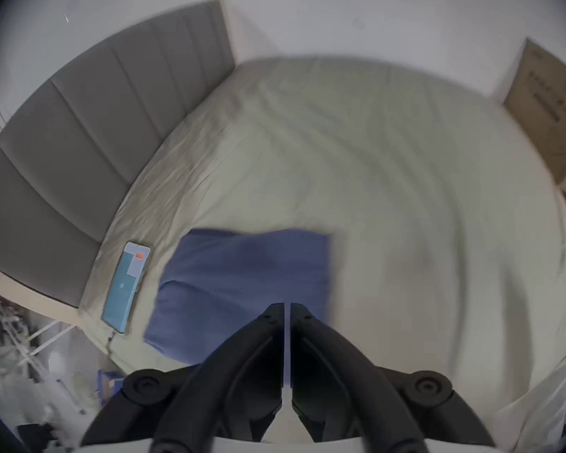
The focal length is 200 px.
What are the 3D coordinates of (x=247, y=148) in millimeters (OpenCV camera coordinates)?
(-77, -167, 400)

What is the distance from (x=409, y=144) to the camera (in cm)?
35.6

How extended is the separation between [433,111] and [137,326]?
0.874 meters

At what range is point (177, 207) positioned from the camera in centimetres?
35.3

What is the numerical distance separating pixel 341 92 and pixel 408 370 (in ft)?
2.124

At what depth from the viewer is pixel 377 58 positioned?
0.634 meters

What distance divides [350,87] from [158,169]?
595 mm

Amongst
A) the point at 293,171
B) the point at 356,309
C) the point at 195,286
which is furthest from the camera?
the point at 293,171

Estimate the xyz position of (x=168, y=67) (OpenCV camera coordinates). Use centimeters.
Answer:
(-34.4, -46.5, 40.0)

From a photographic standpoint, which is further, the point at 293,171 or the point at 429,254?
the point at 293,171

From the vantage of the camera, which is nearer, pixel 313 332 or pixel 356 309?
pixel 313 332

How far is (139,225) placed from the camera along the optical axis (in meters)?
0.347

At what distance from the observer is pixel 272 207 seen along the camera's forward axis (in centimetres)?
32.3

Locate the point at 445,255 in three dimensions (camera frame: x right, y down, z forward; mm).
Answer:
(255, 48, 244)

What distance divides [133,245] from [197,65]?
2.068 feet

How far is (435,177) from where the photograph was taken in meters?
0.309

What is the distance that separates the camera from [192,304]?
0.820 ft

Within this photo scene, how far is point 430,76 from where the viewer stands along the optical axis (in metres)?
0.556

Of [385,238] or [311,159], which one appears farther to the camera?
[311,159]

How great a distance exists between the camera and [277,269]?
265 mm

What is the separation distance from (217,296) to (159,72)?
60.0 cm

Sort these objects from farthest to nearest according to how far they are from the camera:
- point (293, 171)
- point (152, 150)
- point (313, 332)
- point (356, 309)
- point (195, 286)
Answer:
point (152, 150)
point (293, 171)
point (195, 286)
point (356, 309)
point (313, 332)

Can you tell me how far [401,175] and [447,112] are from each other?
0.410 meters
